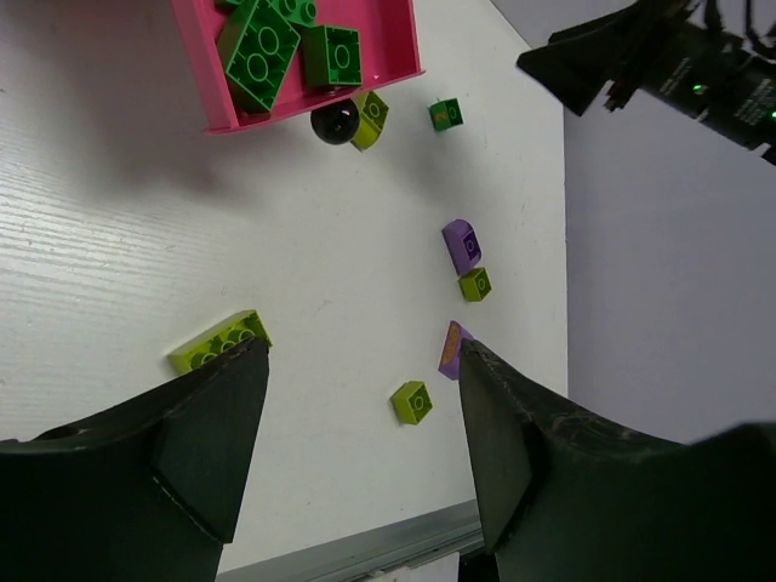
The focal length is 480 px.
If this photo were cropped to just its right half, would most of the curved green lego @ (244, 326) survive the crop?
no
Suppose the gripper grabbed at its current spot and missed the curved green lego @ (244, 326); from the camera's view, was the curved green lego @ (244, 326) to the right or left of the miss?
left
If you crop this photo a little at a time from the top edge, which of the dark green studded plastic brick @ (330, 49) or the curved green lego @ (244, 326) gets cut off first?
the dark green studded plastic brick
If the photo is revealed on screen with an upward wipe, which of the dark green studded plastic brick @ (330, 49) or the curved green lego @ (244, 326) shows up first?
the curved green lego
